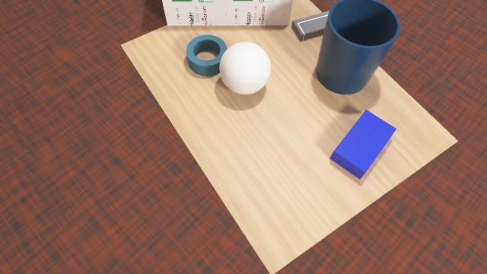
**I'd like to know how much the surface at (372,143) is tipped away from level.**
around 0°

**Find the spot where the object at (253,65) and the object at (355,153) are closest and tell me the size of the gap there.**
around 10.1 cm

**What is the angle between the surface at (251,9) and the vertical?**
around 0°

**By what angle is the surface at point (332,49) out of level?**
around 87°

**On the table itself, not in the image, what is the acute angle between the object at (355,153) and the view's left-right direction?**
around 51°

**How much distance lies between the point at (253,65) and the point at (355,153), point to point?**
around 13.7 cm

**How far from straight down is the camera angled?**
around 29°

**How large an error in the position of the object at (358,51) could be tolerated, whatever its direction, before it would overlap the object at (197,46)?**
around 10.6 cm

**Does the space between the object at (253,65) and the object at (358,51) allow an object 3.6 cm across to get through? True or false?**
true

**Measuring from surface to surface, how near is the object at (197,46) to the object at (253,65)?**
around 0.6 cm

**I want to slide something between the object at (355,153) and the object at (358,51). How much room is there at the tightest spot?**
around 3.1 cm

